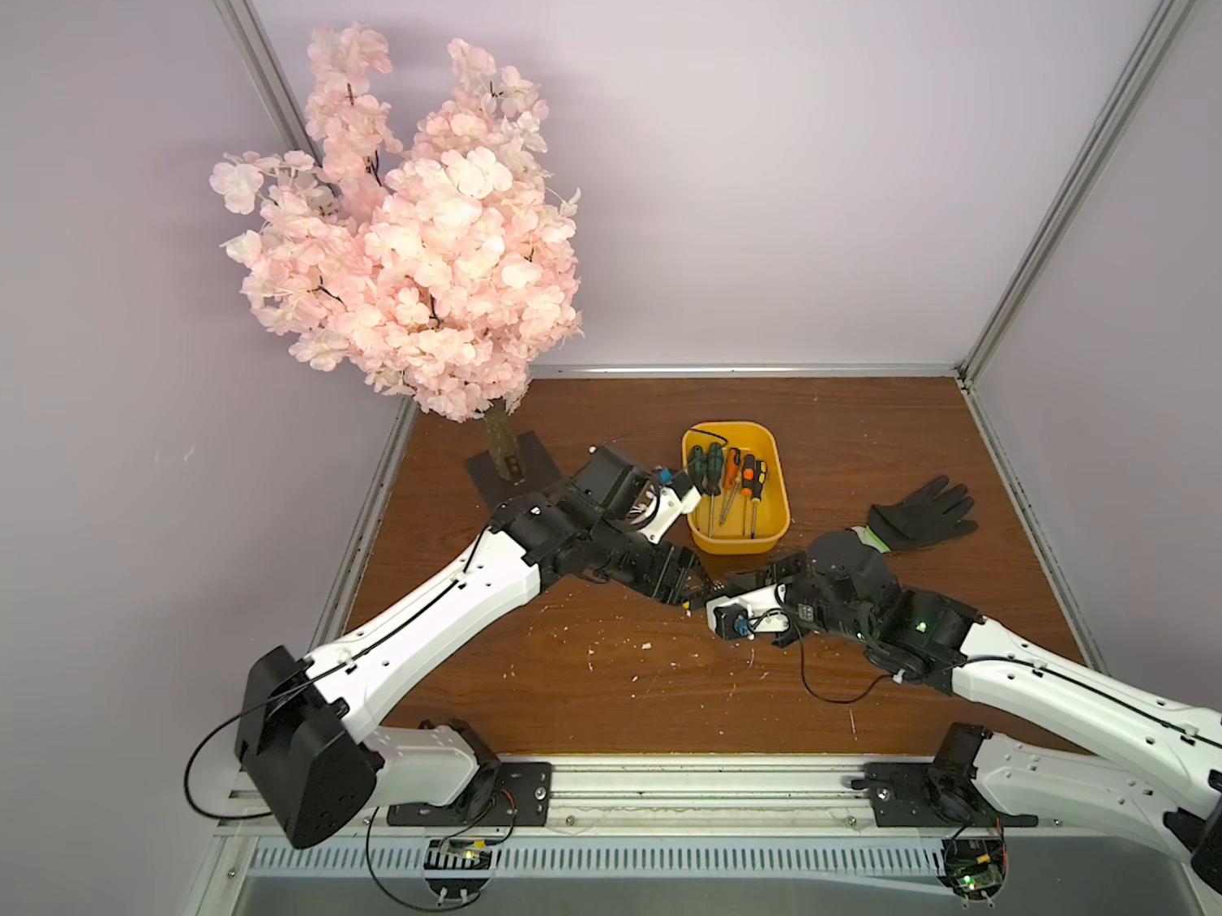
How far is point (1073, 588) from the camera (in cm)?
97.3
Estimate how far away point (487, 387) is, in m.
0.808
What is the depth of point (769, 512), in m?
1.008
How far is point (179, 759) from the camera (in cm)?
41.3
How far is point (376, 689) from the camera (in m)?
0.418
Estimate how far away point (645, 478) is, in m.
0.612
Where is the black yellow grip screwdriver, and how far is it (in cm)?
(761, 468), 104.1 cm
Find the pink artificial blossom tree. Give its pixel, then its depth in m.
(434, 266), 0.591 m
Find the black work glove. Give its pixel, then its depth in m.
(936, 511), 1.002 m
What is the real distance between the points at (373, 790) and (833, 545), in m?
0.452
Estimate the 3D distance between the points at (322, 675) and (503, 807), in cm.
44.2
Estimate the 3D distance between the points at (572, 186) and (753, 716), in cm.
111.9
